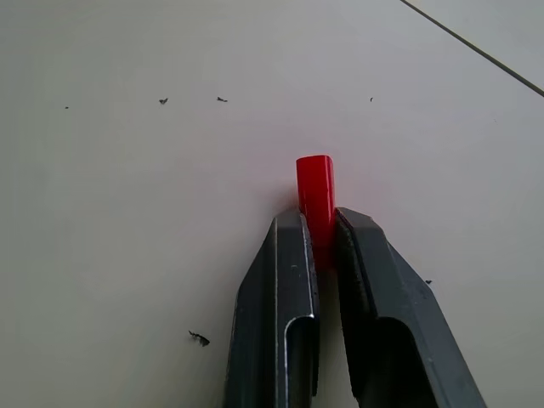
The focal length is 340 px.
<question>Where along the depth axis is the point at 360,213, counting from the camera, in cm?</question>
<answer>approx. 9.2 centimetres</answer>
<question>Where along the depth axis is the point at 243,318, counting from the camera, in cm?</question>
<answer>approx. 6.1 centimetres</answer>
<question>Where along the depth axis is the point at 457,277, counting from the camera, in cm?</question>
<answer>approx. 8.8 centimetres</answer>
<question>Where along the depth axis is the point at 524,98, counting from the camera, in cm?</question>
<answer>approx. 12.6 centimetres</answer>
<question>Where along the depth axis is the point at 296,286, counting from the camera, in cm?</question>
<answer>approx. 6.2 centimetres</answer>
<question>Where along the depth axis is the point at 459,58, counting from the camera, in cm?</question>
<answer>approx. 13.6 centimetres</answer>
